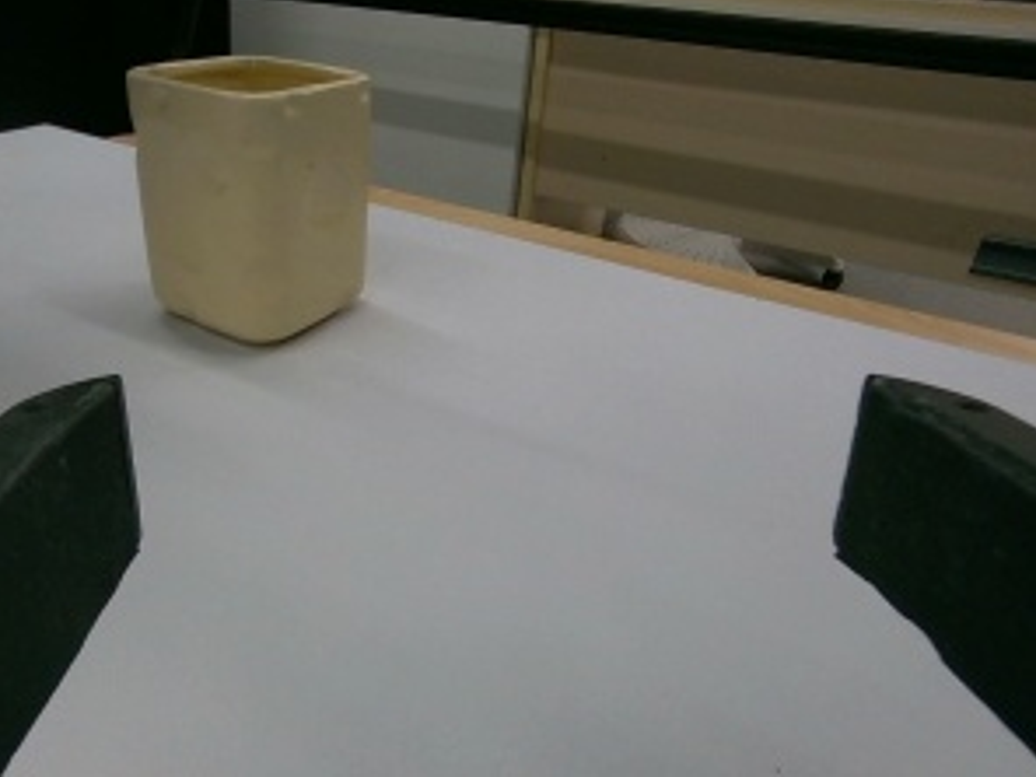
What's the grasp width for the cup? 9.7 cm
